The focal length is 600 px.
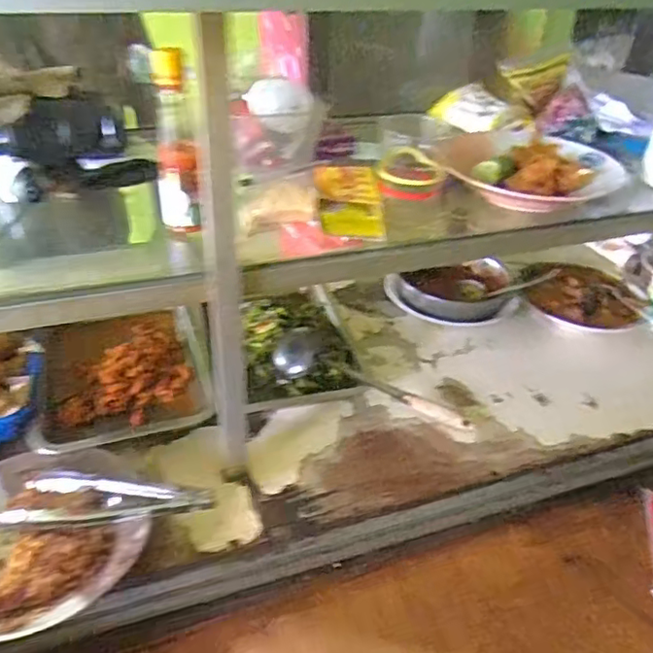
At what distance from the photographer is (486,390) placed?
2.622ft

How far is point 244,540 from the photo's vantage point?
59.3cm

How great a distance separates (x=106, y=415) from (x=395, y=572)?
36.9 centimetres

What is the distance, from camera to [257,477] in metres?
0.660

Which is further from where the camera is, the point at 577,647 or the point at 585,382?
the point at 585,382

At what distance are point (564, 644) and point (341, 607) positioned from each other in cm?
21.6

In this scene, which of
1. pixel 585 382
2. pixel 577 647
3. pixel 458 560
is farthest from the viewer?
pixel 585 382

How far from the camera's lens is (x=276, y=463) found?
2.225 ft

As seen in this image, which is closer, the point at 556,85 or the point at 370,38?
the point at 556,85

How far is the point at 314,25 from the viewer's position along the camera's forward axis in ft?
5.280

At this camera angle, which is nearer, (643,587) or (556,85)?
(643,587)

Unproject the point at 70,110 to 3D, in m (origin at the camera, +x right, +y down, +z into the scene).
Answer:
(-0.255, -0.215, 0.595)

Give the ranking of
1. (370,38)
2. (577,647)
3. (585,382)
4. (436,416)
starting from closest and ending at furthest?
(577,647)
(436,416)
(585,382)
(370,38)

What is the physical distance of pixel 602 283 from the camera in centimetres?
92.5

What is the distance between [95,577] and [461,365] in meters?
0.526

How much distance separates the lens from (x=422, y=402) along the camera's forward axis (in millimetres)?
737

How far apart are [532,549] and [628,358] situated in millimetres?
334

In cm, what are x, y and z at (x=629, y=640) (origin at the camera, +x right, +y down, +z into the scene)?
(29.1, 30.2, 57.5)

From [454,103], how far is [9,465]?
74.7 centimetres

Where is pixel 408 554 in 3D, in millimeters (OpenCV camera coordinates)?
(86, 239, 627)

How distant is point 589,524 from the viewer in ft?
2.228

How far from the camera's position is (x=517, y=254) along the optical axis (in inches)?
46.46

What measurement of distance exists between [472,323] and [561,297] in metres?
0.149
